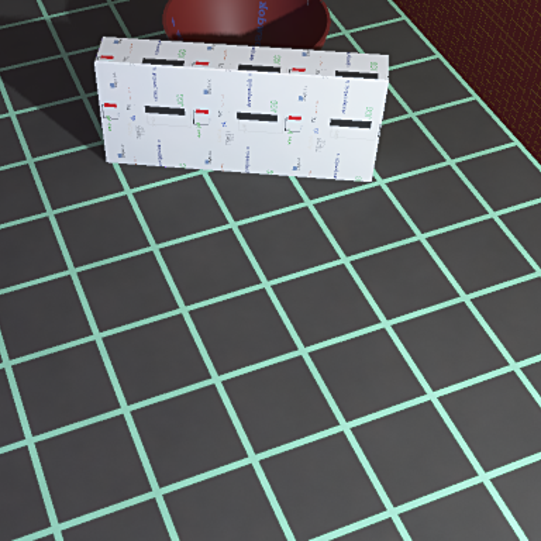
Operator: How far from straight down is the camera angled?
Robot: 41°
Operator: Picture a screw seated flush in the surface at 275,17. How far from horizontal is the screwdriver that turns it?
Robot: 26°
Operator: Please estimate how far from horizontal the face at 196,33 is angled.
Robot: 63°
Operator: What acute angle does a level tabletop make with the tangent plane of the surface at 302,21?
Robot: 66°
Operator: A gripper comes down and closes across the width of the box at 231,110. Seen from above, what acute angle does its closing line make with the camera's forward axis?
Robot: 4°
